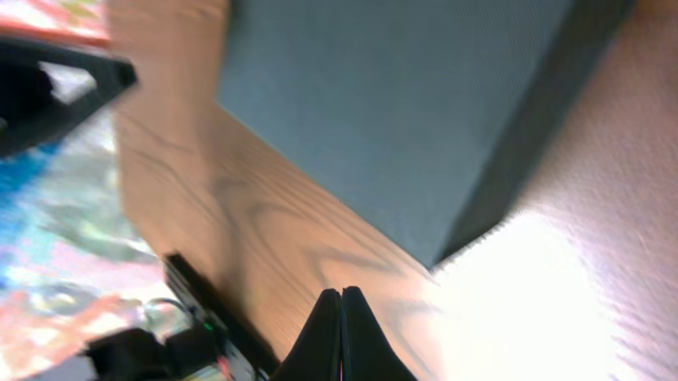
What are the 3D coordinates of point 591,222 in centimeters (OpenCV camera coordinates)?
(13.0, 1.7, 17.3)

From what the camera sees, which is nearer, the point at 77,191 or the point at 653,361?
the point at 653,361

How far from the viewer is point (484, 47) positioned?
4.57 inches

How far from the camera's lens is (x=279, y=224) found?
37.2 cm

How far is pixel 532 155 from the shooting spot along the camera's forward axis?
0.576 ft

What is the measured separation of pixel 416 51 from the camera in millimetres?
134

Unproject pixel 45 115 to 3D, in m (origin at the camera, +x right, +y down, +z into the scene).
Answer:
(-0.160, -0.040, 0.187)

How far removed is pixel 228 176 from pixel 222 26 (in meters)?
0.176

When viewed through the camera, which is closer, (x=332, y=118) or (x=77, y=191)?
(x=332, y=118)

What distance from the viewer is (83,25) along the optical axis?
725 mm

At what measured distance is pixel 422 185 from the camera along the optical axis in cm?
14.4

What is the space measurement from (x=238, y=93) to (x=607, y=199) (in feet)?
0.734

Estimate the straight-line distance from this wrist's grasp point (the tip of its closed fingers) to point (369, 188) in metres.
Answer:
0.081

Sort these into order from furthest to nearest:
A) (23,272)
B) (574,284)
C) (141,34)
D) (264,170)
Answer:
(23,272)
(141,34)
(264,170)
(574,284)

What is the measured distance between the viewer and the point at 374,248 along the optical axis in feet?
0.914

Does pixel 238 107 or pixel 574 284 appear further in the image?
pixel 238 107

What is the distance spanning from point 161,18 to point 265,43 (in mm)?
417

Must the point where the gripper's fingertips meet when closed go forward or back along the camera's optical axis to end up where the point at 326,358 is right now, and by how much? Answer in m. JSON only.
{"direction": "back", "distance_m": 0.036}

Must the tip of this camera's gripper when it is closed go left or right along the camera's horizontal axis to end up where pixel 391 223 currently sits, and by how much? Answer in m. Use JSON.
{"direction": "right", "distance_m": 0.026}

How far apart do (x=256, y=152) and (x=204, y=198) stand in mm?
162

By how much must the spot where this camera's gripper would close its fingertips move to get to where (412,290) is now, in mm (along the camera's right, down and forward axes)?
(58, 41, 163)

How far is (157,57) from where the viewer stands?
55.0 centimetres

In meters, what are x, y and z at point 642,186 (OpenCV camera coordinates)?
(0.141, -0.001, 0.157)

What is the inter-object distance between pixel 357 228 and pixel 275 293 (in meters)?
0.163

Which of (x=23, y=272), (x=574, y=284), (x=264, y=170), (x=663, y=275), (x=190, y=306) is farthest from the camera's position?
(x=23, y=272)

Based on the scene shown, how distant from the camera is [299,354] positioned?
0.060 metres

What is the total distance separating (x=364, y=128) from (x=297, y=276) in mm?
240
